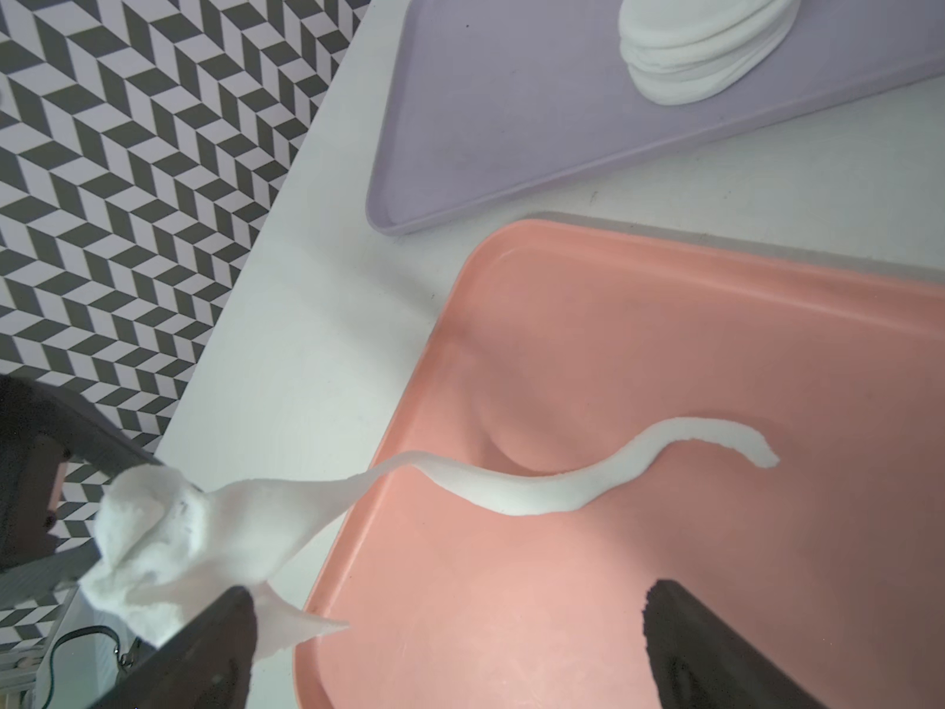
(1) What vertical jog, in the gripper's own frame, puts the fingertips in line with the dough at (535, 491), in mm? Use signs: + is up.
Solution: -29
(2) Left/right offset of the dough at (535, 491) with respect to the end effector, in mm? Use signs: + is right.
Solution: 49
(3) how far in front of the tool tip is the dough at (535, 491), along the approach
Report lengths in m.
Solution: 0.064
